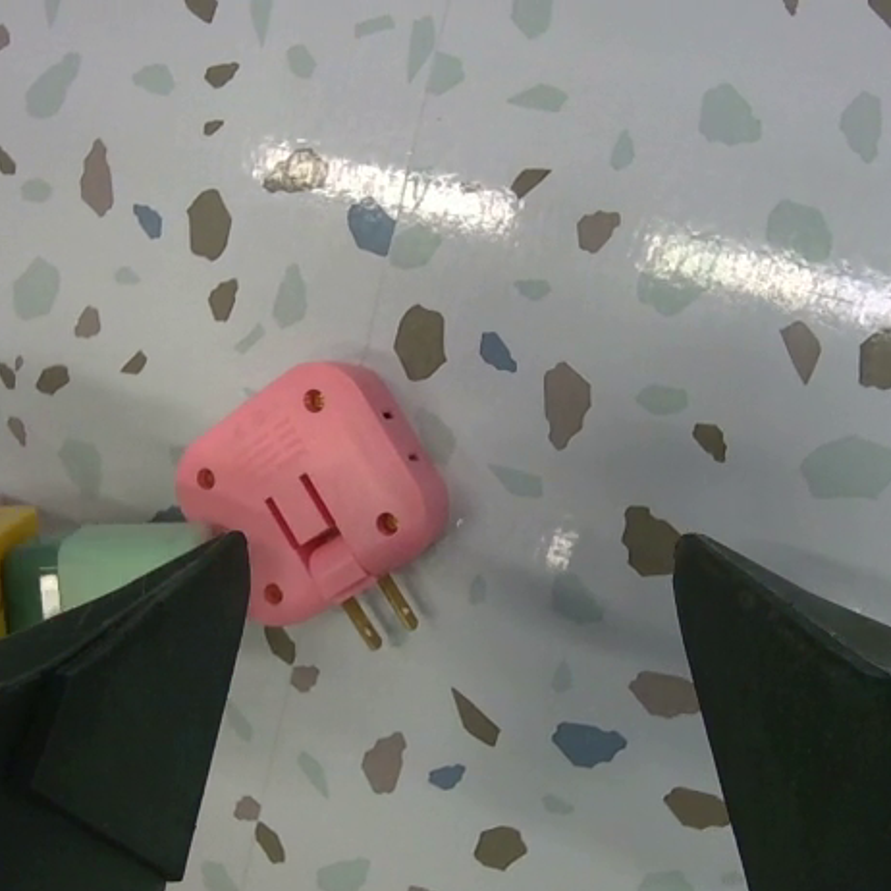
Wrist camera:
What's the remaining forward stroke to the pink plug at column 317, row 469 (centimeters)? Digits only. 4.0
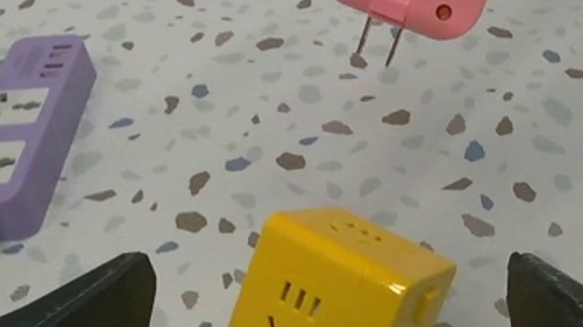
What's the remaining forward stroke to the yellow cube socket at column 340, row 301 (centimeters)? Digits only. 2.8
